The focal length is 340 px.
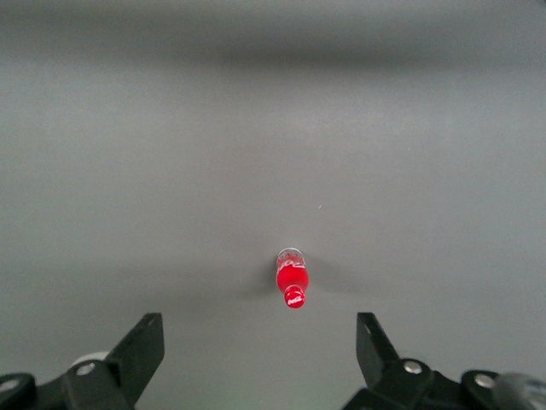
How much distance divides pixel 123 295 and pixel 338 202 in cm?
44.6

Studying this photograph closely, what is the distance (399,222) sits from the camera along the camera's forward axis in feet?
2.067

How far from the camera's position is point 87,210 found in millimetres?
626

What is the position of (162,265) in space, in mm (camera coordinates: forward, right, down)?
(641, -219, 119)

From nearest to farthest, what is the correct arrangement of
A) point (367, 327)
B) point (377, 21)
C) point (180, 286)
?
1. point (367, 327)
2. point (377, 21)
3. point (180, 286)

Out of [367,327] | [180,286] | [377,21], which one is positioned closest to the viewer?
[367,327]

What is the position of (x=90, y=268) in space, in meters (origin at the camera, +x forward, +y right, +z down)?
(0.643, -0.354, 0.125)

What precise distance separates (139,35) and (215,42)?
12.8 cm

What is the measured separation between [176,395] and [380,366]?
0.719m

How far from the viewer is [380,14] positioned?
57.8 cm

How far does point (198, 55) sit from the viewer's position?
0.587 metres

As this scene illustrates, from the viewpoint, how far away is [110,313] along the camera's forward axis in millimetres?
659

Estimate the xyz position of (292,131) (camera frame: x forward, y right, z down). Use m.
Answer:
(0.609, 0.025, -0.127)

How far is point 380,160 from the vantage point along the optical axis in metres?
0.614

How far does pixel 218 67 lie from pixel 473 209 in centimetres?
52.7

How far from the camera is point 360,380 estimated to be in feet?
2.354

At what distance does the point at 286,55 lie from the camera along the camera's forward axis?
58.9 centimetres

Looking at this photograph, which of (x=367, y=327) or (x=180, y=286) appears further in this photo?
(x=180, y=286)

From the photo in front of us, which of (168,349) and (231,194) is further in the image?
(168,349)

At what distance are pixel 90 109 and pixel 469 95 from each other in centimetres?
66.5

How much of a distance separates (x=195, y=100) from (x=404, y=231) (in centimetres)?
44.9

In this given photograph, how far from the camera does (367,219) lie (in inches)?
24.81

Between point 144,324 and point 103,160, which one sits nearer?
point 144,324
